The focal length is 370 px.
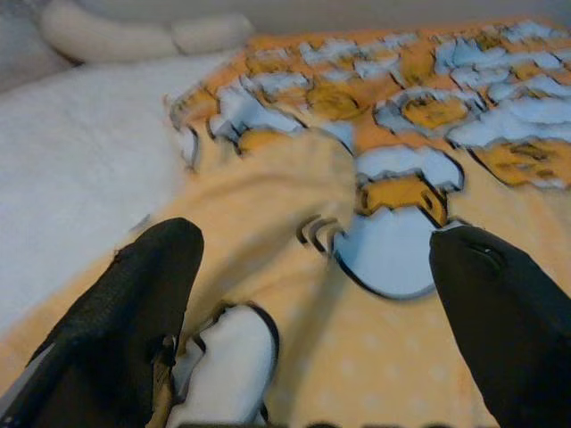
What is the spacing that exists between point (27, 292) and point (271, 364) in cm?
29.3

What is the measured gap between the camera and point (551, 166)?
0.400m

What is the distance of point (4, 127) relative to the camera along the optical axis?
0.874 metres

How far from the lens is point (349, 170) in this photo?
397 mm

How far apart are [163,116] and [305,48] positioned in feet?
1.658

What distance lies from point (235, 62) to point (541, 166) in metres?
0.854

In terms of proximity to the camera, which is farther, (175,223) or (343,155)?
(343,155)

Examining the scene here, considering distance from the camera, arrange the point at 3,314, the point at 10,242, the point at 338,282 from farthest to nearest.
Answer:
1. the point at 10,242
2. the point at 3,314
3. the point at 338,282

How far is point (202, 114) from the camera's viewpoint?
1.687ft

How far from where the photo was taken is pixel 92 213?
481 millimetres

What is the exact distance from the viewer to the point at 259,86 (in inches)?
31.60

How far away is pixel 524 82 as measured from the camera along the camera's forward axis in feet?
2.071

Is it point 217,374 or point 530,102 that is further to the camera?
point 530,102

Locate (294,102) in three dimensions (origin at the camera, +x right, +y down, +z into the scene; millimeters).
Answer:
(9, -217, 689)

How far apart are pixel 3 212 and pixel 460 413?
2.005 feet

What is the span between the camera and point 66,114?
88.5cm

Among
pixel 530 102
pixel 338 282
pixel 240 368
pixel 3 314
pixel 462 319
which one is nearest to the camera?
pixel 462 319

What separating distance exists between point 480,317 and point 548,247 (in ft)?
0.940

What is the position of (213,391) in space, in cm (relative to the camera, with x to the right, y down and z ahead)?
(-5.0, 11.6, 23.9)

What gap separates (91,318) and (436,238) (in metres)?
0.085

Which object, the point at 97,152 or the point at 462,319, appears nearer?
the point at 462,319

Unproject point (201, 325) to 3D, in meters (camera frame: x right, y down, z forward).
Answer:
(-0.065, 0.079, 0.264)

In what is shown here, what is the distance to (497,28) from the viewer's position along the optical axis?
0.990m
